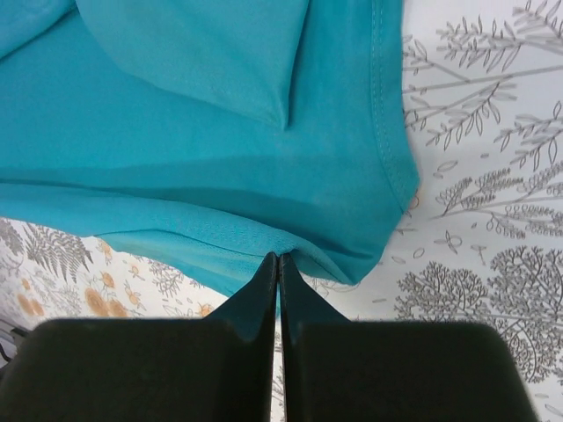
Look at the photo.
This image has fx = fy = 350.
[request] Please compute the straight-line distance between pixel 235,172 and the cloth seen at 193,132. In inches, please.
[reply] My estimate is 1.6 in.
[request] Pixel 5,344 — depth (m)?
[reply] 0.623 m.
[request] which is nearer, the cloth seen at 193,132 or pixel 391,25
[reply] That would be pixel 391,25.
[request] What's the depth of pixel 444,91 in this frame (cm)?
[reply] 15.5 cm, roughly.
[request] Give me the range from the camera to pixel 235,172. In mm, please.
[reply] Close to 226 mm.
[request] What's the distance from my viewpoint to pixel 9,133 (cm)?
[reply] About 33.9 cm from the camera.
